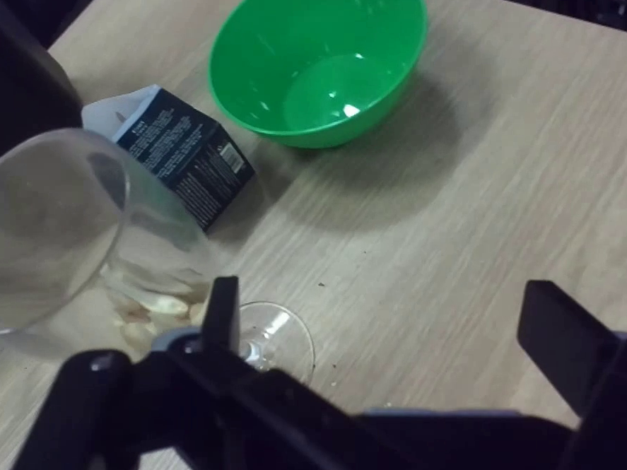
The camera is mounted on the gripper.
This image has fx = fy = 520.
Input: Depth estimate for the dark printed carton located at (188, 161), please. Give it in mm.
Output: 352 millimeters
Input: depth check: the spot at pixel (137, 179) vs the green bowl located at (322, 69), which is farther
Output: the green bowl located at (322, 69)
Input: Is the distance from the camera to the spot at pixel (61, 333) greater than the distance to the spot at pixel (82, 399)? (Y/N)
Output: Y
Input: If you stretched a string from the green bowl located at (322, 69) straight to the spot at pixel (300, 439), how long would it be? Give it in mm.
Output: 383 millimeters
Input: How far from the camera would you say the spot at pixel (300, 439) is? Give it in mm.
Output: 80 millimeters
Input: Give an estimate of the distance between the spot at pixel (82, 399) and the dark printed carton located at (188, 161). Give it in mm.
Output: 275 millimeters
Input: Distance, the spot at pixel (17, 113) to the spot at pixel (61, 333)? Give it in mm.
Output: 350 millimeters
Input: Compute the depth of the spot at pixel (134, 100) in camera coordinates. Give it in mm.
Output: 402 millimeters
